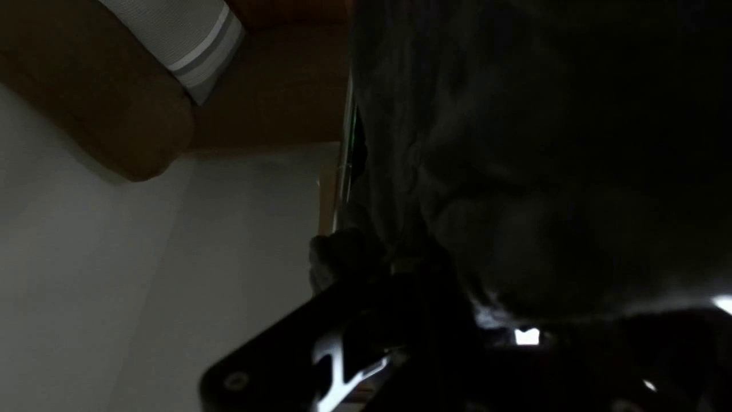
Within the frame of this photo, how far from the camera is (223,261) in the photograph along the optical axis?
172.5cm

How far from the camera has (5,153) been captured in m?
1.196

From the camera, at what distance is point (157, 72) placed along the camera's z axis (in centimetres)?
128.2

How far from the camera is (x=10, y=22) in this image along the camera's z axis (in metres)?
1.040

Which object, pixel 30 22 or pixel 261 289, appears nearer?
pixel 30 22

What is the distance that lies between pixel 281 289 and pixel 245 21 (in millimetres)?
955

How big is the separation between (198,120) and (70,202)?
1.624ft

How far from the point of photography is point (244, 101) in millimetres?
1335

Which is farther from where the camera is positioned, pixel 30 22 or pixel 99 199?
pixel 99 199

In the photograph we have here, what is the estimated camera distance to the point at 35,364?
1.298 meters

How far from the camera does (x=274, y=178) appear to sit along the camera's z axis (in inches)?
72.60

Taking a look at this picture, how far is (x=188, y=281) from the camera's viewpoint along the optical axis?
5.642 ft

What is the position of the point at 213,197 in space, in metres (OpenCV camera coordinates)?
(-0.694, -0.048, 1.882)

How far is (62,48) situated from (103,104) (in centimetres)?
17.4

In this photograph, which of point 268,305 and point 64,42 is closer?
point 64,42

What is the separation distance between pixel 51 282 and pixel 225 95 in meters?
0.811

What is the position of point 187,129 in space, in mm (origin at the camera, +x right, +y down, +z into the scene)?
(-619, -270, 1436)

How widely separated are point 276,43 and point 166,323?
114.3cm

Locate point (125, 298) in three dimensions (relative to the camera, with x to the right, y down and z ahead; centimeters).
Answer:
(-93.3, 34.8, 161.4)

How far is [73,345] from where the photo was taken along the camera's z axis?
141.4 centimetres

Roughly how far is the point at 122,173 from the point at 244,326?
68.7cm
